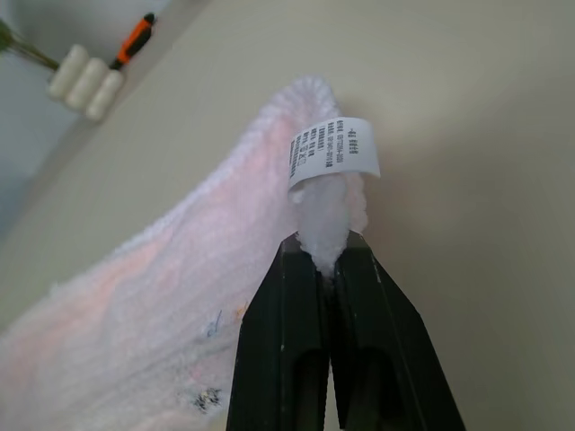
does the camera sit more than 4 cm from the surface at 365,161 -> yes
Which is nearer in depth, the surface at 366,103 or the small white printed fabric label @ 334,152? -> The small white printed fabric label @ 334,152 is closer.
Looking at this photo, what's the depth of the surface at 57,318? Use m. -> Around 0.222 m.
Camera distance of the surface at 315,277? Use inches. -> Roughly 2.7 in.
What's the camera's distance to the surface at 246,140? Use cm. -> 15.9 cm from the camera.
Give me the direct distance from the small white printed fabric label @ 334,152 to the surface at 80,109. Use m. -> That's roughly 0.577 m.
